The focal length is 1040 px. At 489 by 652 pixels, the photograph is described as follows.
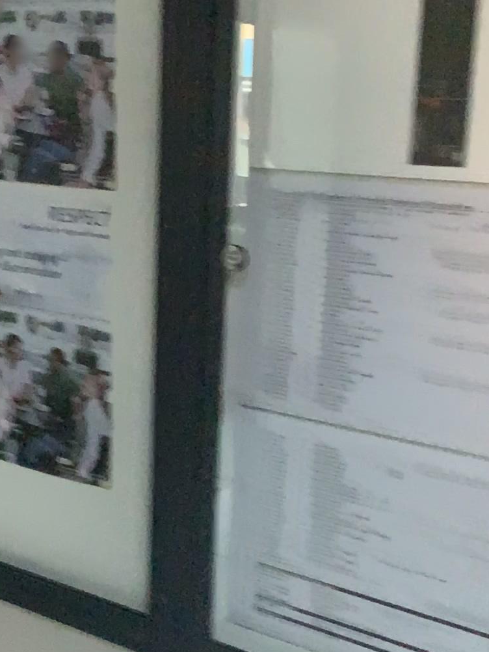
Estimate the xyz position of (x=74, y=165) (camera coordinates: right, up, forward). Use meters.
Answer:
(-0.24, 0.22, 1.43)

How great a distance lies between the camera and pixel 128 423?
1.46 meters

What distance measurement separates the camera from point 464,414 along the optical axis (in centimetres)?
119

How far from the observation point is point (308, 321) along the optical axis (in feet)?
4.20

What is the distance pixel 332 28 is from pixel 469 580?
660mm

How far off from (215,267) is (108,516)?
0.44 metres

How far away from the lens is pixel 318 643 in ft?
4.41

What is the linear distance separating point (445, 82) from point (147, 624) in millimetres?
825

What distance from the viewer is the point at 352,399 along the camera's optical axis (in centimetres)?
127

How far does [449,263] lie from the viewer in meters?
1.17

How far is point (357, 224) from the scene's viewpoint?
1.22m

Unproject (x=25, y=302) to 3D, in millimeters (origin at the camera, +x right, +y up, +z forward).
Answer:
(-322, 35, 1520)

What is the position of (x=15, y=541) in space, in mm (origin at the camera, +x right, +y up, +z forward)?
(-358, -337, 1626)

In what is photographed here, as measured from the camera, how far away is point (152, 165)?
1.36 meters

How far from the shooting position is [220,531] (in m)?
1.40
